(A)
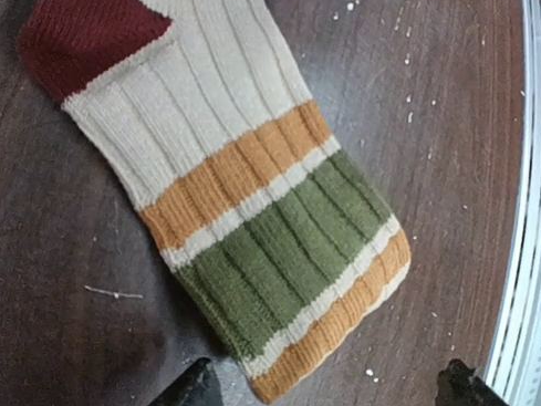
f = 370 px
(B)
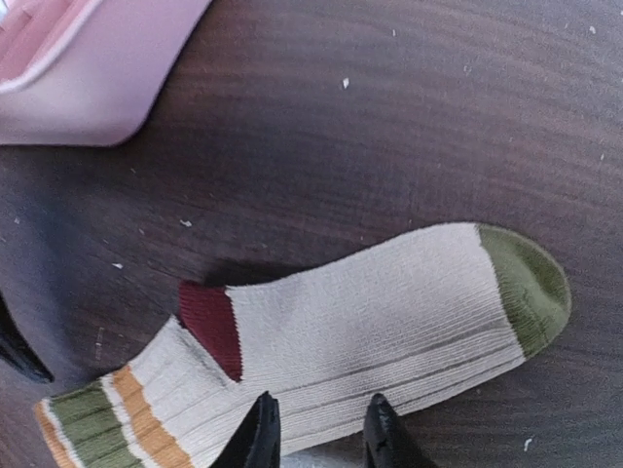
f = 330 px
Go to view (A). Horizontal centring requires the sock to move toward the right.
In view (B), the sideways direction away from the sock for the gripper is left.
